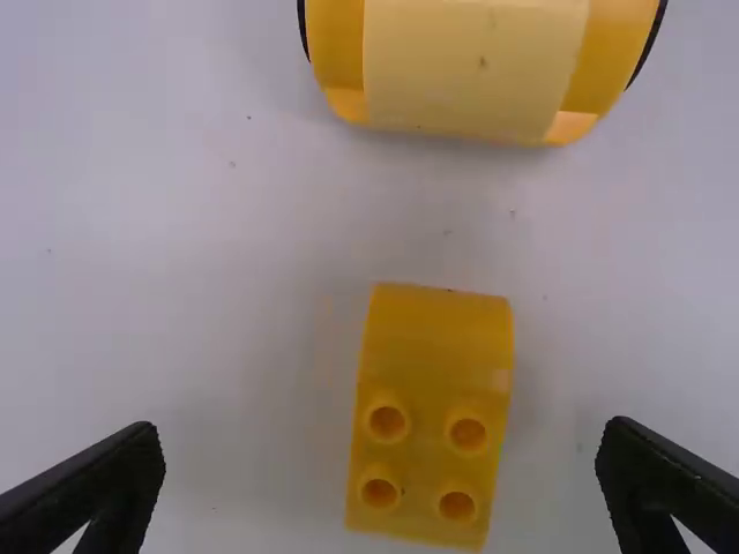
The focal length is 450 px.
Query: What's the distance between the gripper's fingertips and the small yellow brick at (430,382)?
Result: 0.018 m
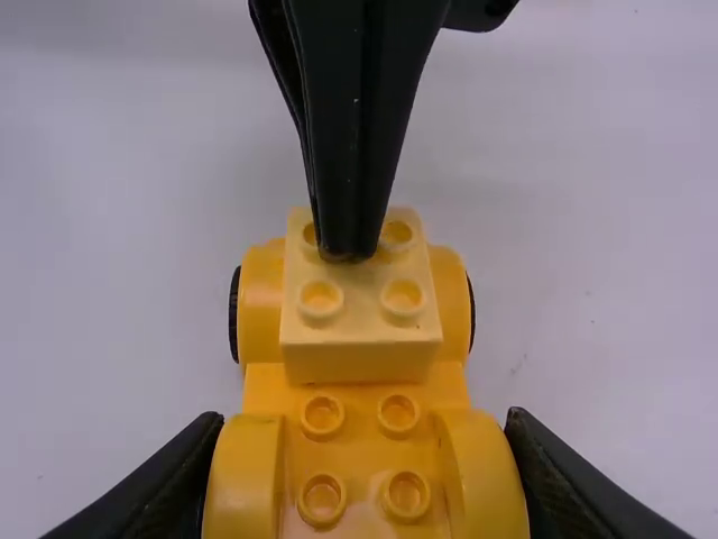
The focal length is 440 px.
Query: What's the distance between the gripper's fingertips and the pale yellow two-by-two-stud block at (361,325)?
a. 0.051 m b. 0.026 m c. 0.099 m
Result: b
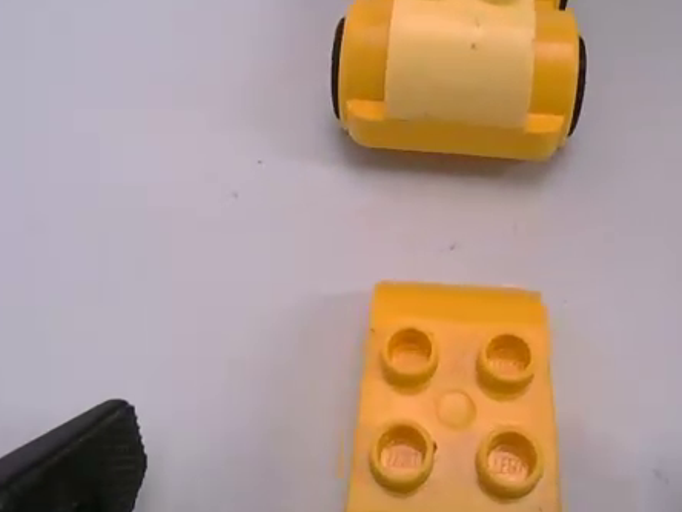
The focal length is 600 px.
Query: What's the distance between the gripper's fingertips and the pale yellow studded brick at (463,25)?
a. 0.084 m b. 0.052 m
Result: a
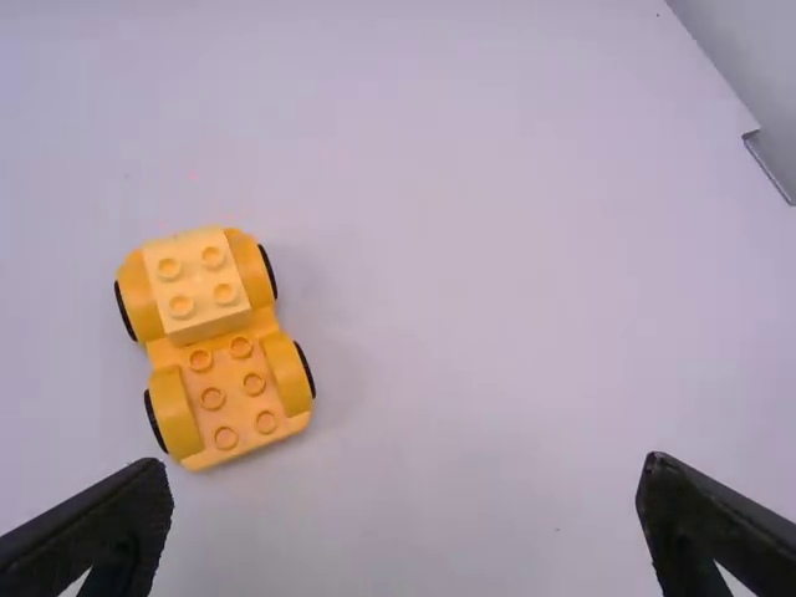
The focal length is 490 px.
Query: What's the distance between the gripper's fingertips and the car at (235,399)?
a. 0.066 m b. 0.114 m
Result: b
